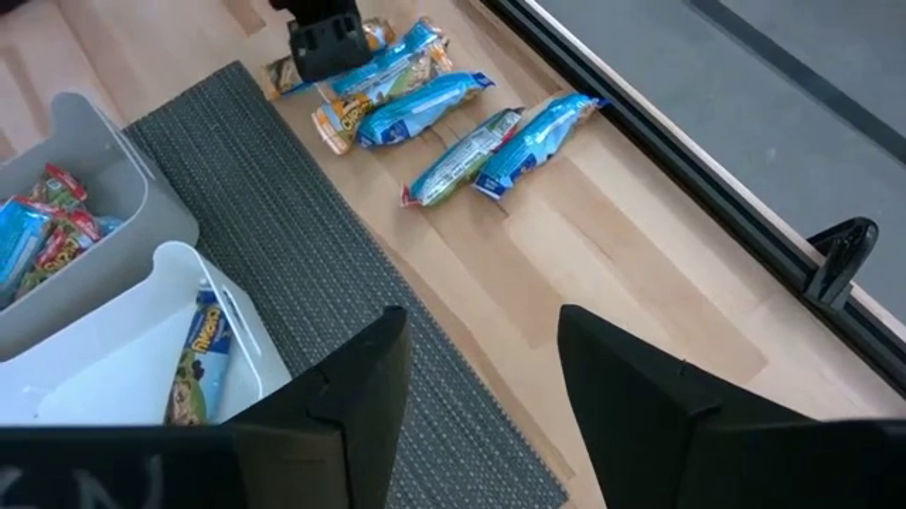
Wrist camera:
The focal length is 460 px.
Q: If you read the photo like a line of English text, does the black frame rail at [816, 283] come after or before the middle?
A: After
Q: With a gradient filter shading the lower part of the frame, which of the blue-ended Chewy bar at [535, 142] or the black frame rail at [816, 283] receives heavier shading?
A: The black frame rail
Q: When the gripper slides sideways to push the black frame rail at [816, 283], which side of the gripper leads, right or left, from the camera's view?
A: Right
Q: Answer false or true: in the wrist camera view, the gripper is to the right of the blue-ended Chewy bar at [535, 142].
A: False
